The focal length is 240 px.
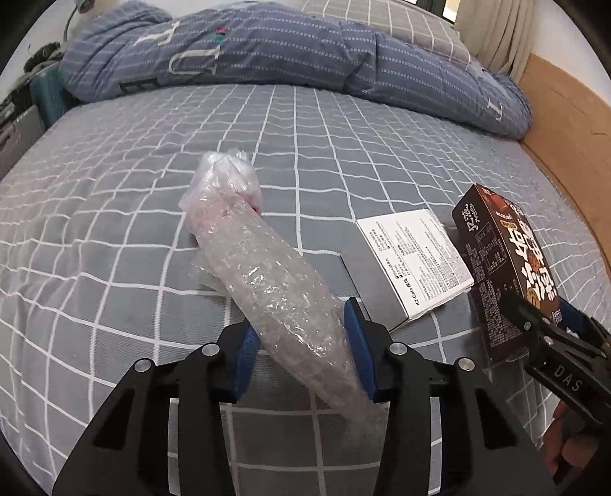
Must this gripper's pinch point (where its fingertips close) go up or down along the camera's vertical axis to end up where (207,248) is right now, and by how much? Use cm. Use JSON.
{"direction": "up", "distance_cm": 3.6}

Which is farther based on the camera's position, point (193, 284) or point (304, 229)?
point (304, 229)

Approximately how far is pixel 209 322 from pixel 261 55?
581mm

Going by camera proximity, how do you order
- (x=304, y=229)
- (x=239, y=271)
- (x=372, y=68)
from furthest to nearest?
(x=372, y=68) → (x=304, y=229) → (x=239, y=271)

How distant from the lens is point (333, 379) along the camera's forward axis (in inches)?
3.52

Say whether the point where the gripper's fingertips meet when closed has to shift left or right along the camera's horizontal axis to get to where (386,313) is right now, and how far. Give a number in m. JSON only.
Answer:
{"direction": "right", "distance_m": 0.049}

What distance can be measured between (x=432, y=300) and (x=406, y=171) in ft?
0.751

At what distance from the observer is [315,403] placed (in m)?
0.114

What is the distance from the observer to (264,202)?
0.664 feet

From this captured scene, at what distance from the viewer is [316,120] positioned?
0.362 meters

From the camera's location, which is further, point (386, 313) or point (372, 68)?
point (372, 68)

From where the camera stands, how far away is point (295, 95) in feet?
1.457

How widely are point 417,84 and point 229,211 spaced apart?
64.8 centimetres

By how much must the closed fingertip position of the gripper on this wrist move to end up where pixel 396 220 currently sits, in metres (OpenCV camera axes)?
(0.063, -0.055, 0.019)

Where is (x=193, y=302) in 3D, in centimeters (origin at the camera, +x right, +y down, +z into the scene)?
(-7.2, 3.4, 13.9)

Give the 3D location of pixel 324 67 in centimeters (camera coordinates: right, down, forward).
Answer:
(5.1, -44.6, 44.3)

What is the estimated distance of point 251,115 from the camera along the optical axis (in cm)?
34.5

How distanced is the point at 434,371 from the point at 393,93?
662 mm

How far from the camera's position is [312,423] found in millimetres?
106

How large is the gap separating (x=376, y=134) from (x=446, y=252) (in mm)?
305

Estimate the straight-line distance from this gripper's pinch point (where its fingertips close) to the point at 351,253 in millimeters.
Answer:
53

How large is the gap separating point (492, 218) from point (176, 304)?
24.5 centimetres

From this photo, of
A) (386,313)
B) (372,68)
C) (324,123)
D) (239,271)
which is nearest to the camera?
(239,271)

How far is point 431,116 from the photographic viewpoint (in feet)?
1.821

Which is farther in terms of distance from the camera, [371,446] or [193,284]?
[193,284]

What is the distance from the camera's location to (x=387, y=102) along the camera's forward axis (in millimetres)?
522

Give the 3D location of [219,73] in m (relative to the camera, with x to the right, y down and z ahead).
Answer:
(-0.215, -0.454, 0.446)
